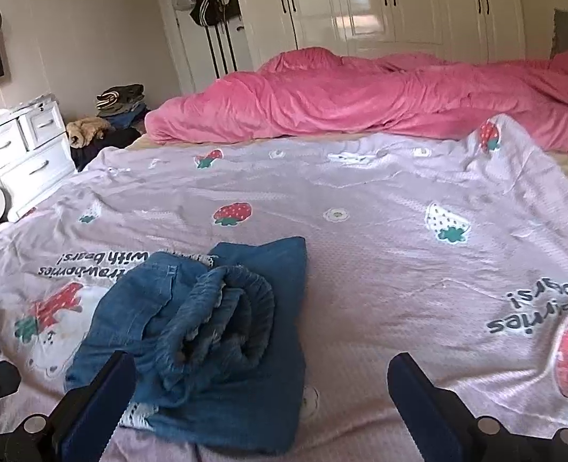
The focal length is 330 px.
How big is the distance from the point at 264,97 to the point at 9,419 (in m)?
0.831

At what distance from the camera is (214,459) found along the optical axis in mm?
172

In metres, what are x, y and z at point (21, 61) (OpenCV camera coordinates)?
(-1.540, -1.096, 1.304)

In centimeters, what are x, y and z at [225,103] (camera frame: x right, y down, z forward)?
(-14.7, -33.8, 81.1)

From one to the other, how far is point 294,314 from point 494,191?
0.374 metres

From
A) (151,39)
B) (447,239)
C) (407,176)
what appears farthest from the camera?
(151,39)

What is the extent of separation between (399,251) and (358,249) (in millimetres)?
47

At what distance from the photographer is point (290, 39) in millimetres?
2357

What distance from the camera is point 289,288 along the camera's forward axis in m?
0.294

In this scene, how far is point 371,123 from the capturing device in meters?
0.758

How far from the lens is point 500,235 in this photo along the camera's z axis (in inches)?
13.34

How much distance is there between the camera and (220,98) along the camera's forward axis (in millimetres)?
812

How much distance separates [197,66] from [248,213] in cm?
331.9

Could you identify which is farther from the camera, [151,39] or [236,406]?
[151,39]

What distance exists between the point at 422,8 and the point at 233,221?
261.6 cm

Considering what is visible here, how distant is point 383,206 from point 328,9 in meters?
2.456

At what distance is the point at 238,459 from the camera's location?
0.563 ft

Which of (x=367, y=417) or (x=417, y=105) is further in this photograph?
(x=417, y=105)

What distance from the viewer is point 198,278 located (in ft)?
0.869

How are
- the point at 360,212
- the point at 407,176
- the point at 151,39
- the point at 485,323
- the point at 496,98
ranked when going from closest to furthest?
the point at 485,323, the point at 360,212, the point at 407,176, the point at 496,98, the point at 151,39

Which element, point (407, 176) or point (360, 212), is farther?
point (407, 176)

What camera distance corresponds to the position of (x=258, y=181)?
1.832 ft

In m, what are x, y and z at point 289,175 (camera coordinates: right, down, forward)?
(0.009, -0.097, 0.565)
